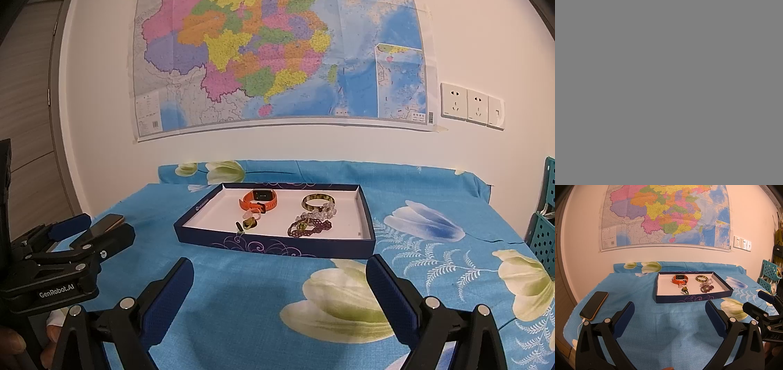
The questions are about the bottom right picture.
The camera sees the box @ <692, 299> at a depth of 10.6 inches.
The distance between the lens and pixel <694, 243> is 19.2 inches.
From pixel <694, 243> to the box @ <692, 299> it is 14.2 inches.
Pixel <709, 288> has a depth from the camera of 13.4 inches.
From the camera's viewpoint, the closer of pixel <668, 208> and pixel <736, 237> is pixel <668, 208>.
